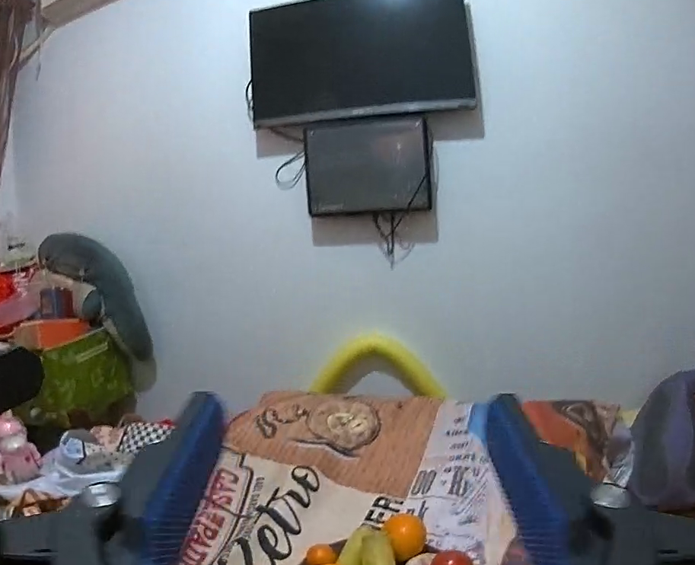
Q1. Tell me how far into the scene the surface at column 428, row 91 sits, measured from the camera.
A1. 1.35 meters

Q2. Can you estimate how far the cloth located at column 229, row 559 is from the surface at column 428, row 91?
A2. 1.32 meters

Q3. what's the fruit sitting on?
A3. a table with a printed cloth

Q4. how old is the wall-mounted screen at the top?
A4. Can't tell its age from the photo.

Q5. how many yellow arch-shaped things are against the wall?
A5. There is one.

